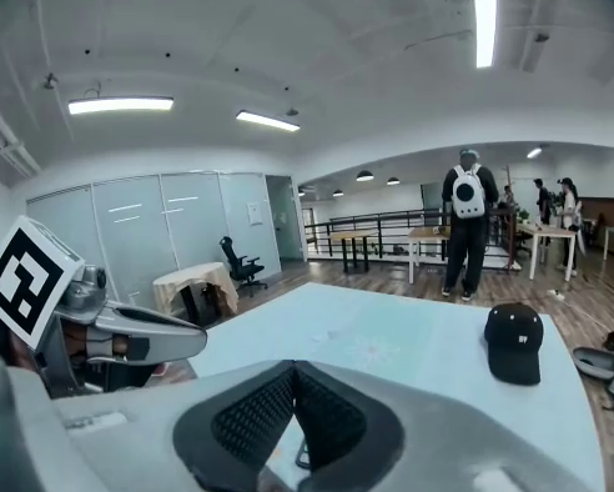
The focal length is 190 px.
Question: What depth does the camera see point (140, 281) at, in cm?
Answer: about 223.1 cm

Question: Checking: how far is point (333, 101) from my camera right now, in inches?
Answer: about 139.1 in

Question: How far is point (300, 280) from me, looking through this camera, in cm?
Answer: about 353.5 cm

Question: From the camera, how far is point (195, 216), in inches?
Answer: about 115.9 in

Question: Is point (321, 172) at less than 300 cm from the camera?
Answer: no

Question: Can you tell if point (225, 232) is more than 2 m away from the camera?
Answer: yes

